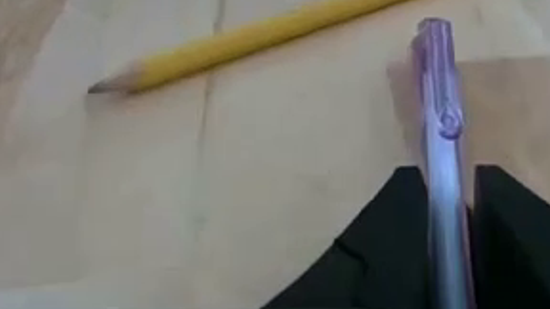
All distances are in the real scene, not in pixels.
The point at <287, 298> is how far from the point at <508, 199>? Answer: 0.040 meters
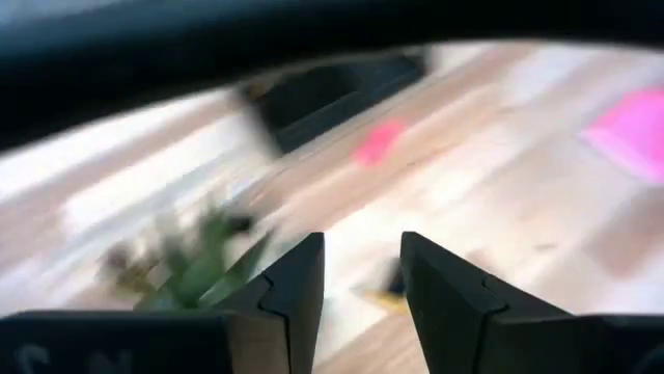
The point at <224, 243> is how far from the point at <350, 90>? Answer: 0.202 meters
